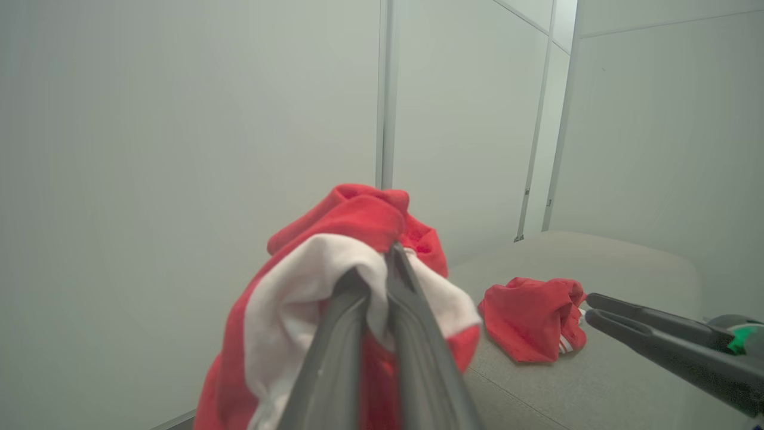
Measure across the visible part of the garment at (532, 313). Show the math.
Real size ≈ 12.3 cm
Edge pixels: (532, 279), (532, 361)
Size in pixels = 361 − 279 = 82 px
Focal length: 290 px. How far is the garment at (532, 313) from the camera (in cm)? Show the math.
Depth = focal length × real size ÷ size in pixels = 290 × 12.3 ÷ 82 = 43.5 cm
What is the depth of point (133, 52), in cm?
45.9
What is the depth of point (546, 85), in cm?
137.6
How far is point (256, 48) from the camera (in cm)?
58.3
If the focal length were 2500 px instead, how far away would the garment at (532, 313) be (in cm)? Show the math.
Depth = focal length × real size ÷ size in pixels = 2500 × 12.3 ÷ 82 = 375.0 cm
